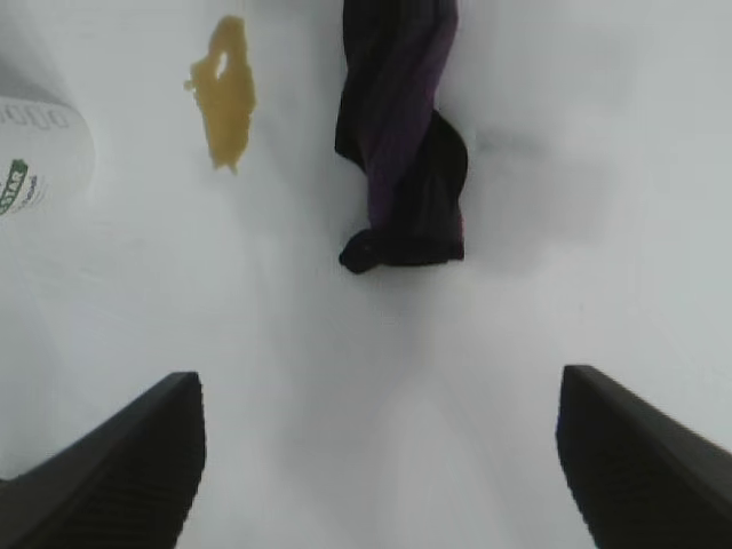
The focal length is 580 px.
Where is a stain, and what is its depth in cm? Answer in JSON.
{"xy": [222, 80], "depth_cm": 30.5}
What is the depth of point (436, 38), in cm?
22.8
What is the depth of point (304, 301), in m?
0.309
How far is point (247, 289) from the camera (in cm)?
32.5
